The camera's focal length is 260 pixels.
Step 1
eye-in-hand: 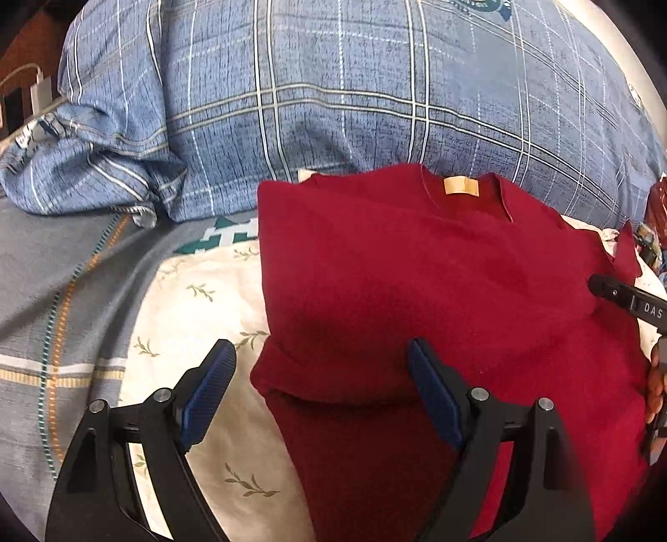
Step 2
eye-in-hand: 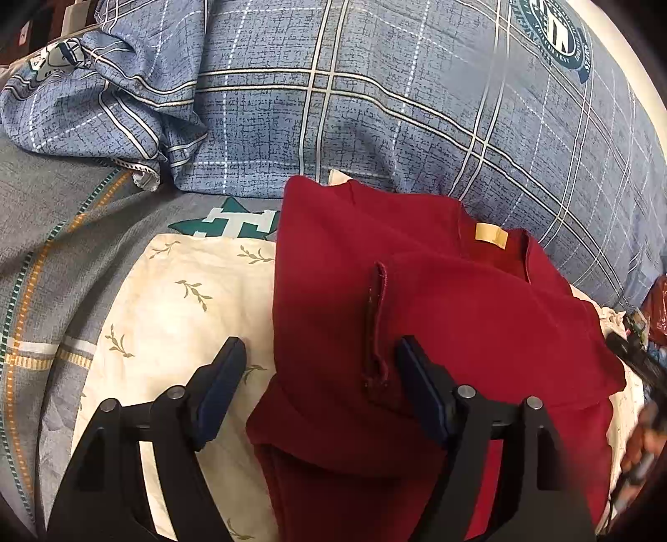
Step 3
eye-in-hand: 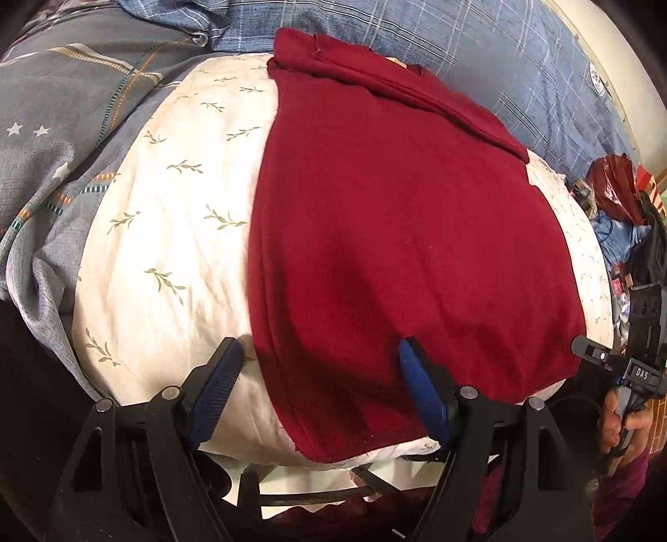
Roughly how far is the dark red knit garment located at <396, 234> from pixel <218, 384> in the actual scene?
11.6 centimetres

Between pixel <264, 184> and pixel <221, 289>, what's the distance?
6.1 centimetres

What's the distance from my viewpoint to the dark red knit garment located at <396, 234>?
13.9 centimetres

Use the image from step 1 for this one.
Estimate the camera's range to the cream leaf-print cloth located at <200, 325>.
14.1 centimetres

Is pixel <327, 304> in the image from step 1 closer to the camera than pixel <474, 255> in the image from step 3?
yes

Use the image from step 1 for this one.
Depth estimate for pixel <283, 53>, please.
17.1 centimetres

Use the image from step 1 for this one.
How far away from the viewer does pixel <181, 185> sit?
23.4 centimetres

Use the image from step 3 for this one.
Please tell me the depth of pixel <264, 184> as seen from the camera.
13.3 centimetres

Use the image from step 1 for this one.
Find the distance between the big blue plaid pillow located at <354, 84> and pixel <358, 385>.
23.9 centimetres

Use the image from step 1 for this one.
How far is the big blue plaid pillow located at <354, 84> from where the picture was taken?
18.8 centimetres

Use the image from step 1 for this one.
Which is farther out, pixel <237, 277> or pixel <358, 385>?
pixel <237, 277>

